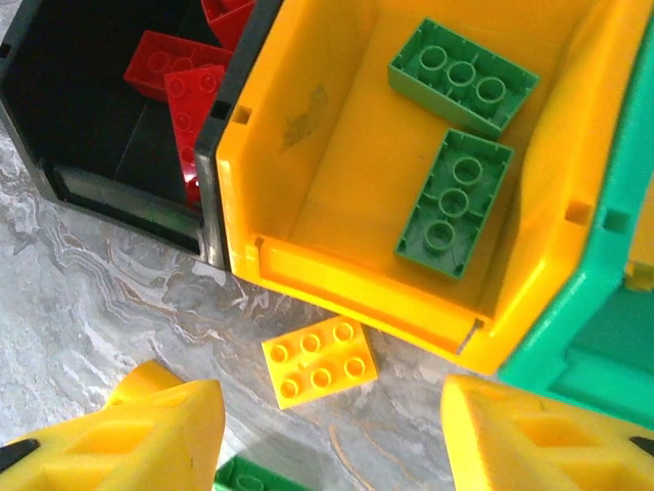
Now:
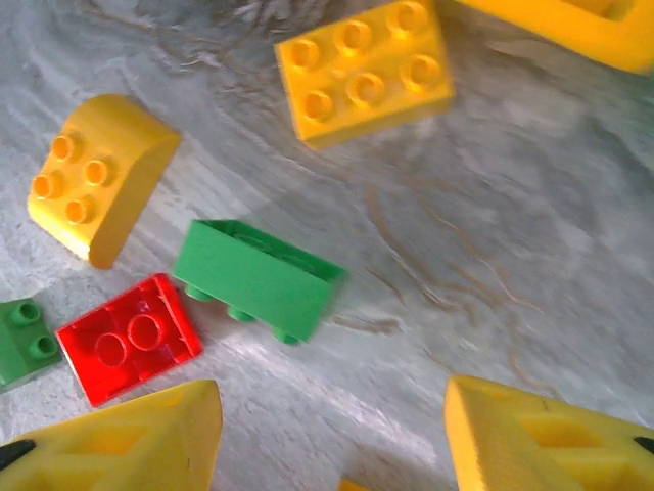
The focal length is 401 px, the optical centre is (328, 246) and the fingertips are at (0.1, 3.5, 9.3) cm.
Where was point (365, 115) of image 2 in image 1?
[321, 392]
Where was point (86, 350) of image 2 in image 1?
out of view
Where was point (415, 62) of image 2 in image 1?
[350, 361]
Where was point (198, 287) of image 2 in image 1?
out of view
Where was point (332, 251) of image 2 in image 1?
[309, 479]
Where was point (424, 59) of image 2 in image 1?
[355, 359]
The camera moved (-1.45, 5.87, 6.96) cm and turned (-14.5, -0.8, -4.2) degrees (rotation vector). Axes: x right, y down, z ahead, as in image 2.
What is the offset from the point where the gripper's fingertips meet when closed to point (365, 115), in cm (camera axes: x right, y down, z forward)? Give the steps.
In image 1: (321, 392)
Lens distortion: small
Without the rotation = (321, 392) rotated by (14.5, 0.8, 4.2) degrees = (320, 284)
Disparity in y = 284 - 115 = 169 px
Pixels from centre = 284 - 246 = 38 px
Depth = (focal length * move down - pixels from centre * move ahead) / disparity = (401 * 5.87 - 38 * 6.96) / 169 = (2353.87 - 264.48) / 169 = 2089.39 / 169 = 12.4 cm
Right of the camera = (x - centre x) * depth / focal length = (365 - 328) * 12.4 / 401 = 1.1 cm
Down from the camera = (y - centre y) * depth / focal length = (115 - 246) * 12.4 / 401 = -4.1 cm
From the fingertips = (right, down, depth) - fingertips = (1.1, -4.1, 12.4) - (0.1, 3.5, 9.3) = (1.0, -7.6, 3.1) cm
Between the fingers? no
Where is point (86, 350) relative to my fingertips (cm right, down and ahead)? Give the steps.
In image 1: out of view, so can't triangulate
Depth: about 14.6 cm
Right of the camera = (x - centre x) * depth / focal length = (86 - 328) * 14.6 / 401 = -8.8 cm
Down from the camera = (y - centre y) * depth / focal length = (350 - 246) * 14.6 / 401 = 3.8 cm
From the fingertips = (right, down, depth) - fingertips = (-8.8, 3.8, 14.6) - (0.1, 3.5, 9.3) = (-8.9, 0.3, 5.3) cm
Between the fingers? no
